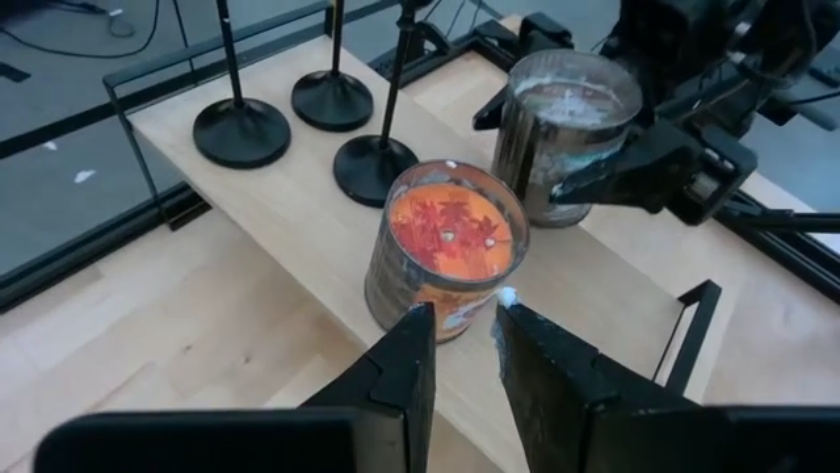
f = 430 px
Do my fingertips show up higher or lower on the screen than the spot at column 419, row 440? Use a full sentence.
In the shot, the fingertips appear higher than the spot at column 419, row 440.
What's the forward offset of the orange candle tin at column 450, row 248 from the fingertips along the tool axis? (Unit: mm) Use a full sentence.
For the fingertips to be even with the orange candle tin at column 450, row 248, the arm must advance 112 millimeters.
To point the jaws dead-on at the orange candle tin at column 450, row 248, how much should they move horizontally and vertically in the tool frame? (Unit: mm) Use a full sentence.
The sideways and vertical offset from the gripper's axis to the orange candle tin at column 450, row 248 is 4 millimeters to the right and 25 millimeters down.
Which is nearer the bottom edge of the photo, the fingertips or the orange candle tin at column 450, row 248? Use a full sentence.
The fingertips are nearer the bottom of the photo than the orange candle tin at column 450, row 248.
